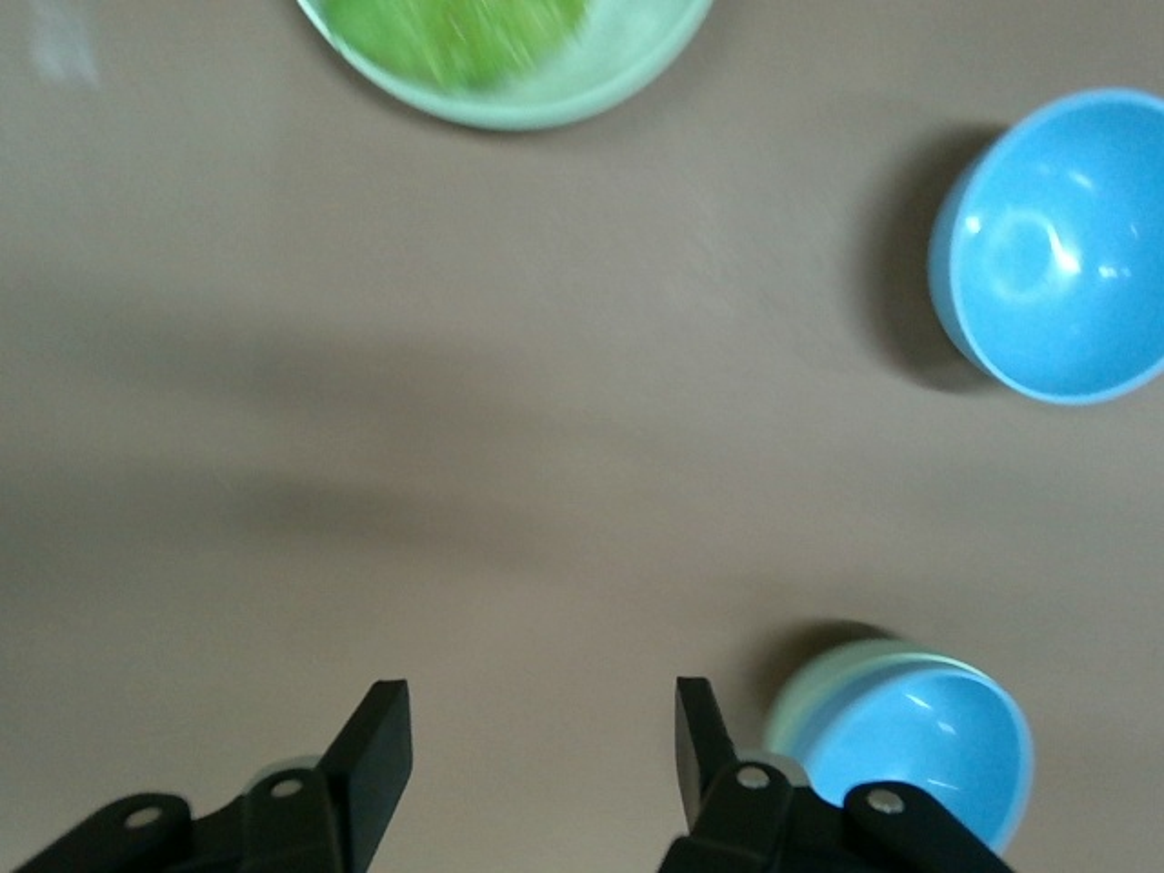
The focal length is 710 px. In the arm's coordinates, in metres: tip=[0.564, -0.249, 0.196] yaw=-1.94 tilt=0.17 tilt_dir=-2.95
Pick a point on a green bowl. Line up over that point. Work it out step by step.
Green bowl: pixel (628, 40)
Going straight down, the gripper lands at: (530, 474)
Offset right in the picture ≈ 0.050 m
Offset up in the picture ≈ 0.201 m
Picture right, in the arm's axes = (cos(yaw), sin(yaw)) = (cos(-1.94), sin(-1.94)) = (-0.361, -0.933)
Picture up, in the arm's axes = (-sin(yaw), cos(yaw)) = (0.933, -0.361)
Move = offset right × picture right + offset up × picture up = 0.050 × (-0.361, -0.933) + 0.201 × (0.933, -0.361) = (0.169, -0.119) m
Goal = tip + move = (0.564, -0.249) + (0.169, -0.119) = (0.733, -0.368) m
Length of the move = √(0.169² + (-0.119)²) = 0.207 m
Lined up to begin with (within 0.02 m)? 0.207 ≥ 0.02, so no
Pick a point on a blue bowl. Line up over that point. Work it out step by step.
Blue bowl: pixel (1048, 231)
Going straight down, the gripper lands at: (530, 474)
Offset right in the picture ≈ 0.264 m
Offset up in the picture ≈ 0.117 m
Picture right, in the arm's axes = (cos(yaw), sin(yaw)) = (cos(-1.94), sin(-1.94)) = (-0.361, -0.933)
Picture up, in the arm's axes = (-sin(yaw), cos(yaw)) = (0.933, -0.361)
Move = offset right × picture right + offset up × picture up = 0.264 × (-0.361, -0.933) + 0.117 × (0.933, -0.361) = (0.014, -0.289) m
Goal = tip + move = (0.564, -0.249) + (0.014, -0.289) = (0.578, -0.538) m
Length of the move = √(0.014² + (-0.289)²) = 0.289 m
Lined up to begin with (within 0.02 m)? 0.289 ≥ 0.02, so no
